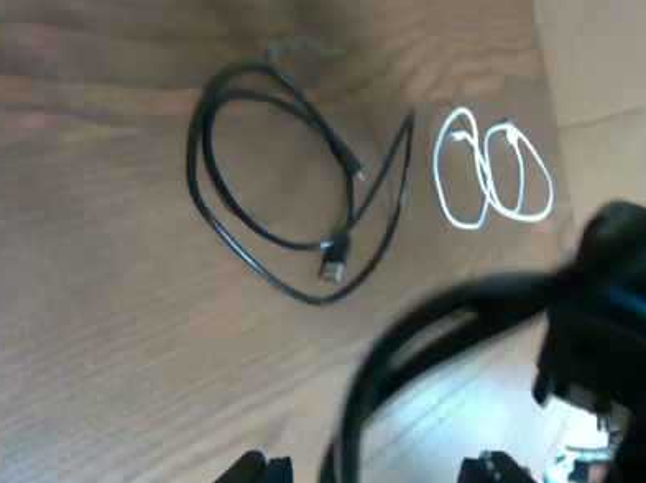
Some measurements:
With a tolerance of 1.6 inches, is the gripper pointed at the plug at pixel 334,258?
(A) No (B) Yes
A
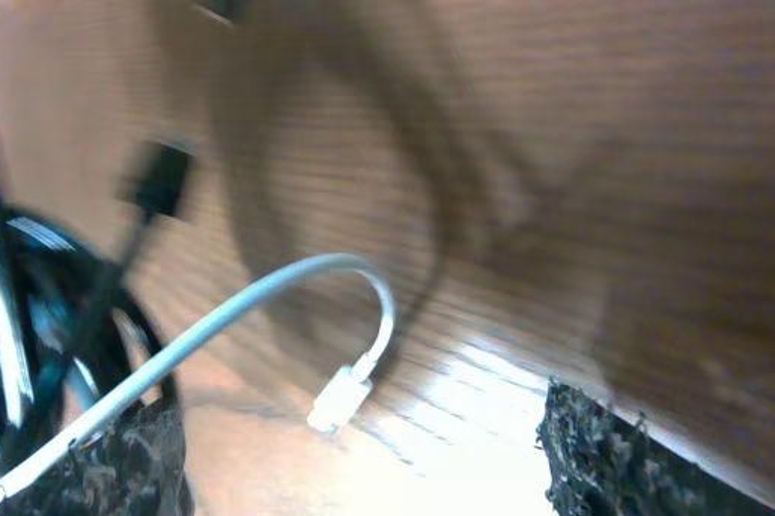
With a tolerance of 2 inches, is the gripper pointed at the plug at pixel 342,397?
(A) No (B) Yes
B
